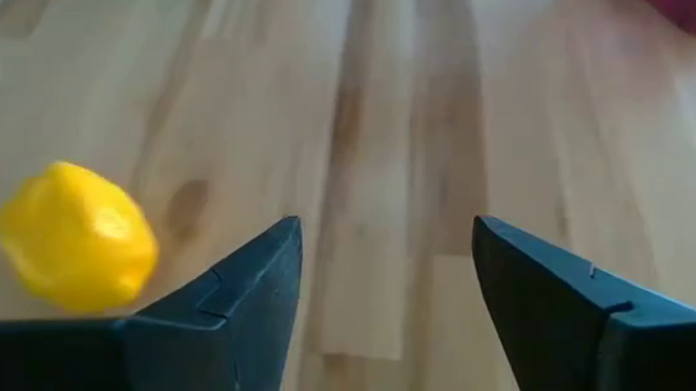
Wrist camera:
What's the spacing between the jaw tips and the lemon at pixel [73, 231]? (in inches)
Answer:
4.6 inches
